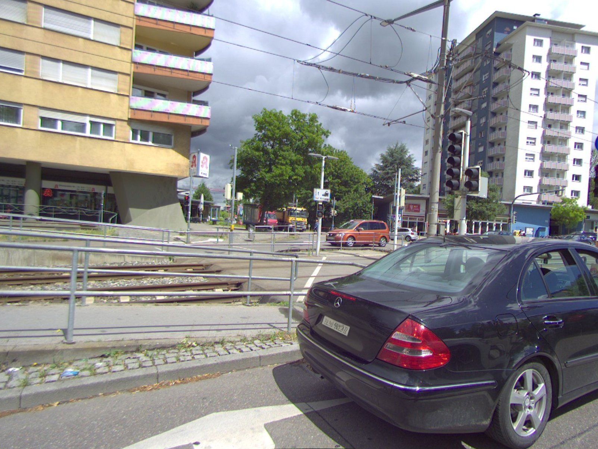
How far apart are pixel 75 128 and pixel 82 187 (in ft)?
15.7

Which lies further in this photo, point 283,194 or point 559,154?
point 559,154

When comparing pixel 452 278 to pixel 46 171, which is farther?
pixel 46 171

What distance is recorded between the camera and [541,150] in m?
63.1

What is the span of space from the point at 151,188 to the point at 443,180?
2160 centimetres

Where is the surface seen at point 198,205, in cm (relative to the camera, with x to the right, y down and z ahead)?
(-1331, -244, 4992)

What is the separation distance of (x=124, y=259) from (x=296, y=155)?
20.1 meters

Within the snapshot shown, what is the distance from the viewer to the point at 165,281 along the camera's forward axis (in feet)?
29.1

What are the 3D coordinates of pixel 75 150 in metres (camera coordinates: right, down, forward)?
(-13.21, -4.18, 22.61)

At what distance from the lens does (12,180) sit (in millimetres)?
24442

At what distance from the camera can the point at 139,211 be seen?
82.8 feet

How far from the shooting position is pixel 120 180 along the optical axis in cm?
2476

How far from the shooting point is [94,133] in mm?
23112

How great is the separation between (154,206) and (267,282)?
63.9ft

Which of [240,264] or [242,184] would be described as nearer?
[240,264]

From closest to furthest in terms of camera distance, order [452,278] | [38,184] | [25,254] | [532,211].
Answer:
[452,278]
[25,254]
[38,184]
[532,211]

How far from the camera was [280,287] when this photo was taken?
316 inches

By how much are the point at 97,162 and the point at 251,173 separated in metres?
13.7

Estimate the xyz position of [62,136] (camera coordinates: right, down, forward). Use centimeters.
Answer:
(-1378, -494, 2233)

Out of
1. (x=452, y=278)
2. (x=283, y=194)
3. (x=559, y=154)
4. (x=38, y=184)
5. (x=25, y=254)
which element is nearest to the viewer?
(x=452, y=278)

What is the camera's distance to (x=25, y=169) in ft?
73.9

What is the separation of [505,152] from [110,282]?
71.7m

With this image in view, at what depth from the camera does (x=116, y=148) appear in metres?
23.4
